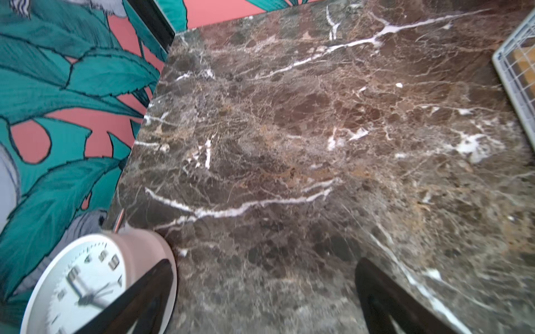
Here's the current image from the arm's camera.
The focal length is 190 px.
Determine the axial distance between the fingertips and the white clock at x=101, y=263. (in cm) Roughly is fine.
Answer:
5 centimeters forward.
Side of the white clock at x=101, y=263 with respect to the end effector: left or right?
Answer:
I'm going with left.
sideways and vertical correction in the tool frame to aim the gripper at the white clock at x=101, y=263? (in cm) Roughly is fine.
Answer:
It's 15 centimeters left and 6 centimeters down in the gripper's frame.
